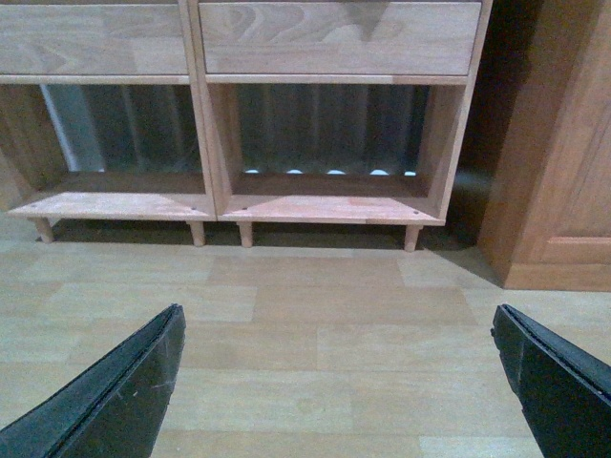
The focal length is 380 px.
**Question:** Who's closer to the camera, the spot at pixel (393, 206) or the spot at pixel (351, 302)?
**Answer:** The spot at pixel (351, 302)

**Question:** Camera-to-brown wooden cabinet at (564, 162) range, in m? No need to be exact.
**Answer:** 0.77 m

**Question:** Ranking the spot at pixel (449, 59) and the spot at pixel (18, 148) by distance from the camera, which comes out farther?
**Answer:** The spot at pixel (18, 148)

**Question:** What's the depth of the spot at pixel (410, 74) in this frame, in m? No need to be exact.
**Answer:** 0.83 m

**Question:** The spot at pixel (515, 334) — depth, in m? No need to be exact.
**Answer:** 0.09 m

**Question:** Give an estimate of the distance between the spot at pixel (351, 302) and the brown wooden cabinet at (564, 162). (in m) No need to be exact.
**Answer:** 0.54 m

**Question:** what depth is the spot at pixel (328, 292) at
(in m) No need to be exact.
**Answer:** 0.92 m

**Question:** dist the spot at pixel (515, 334) to the spot at pixel (449, 59), in m? No need to be exact.
**Answer:** 0.86 m

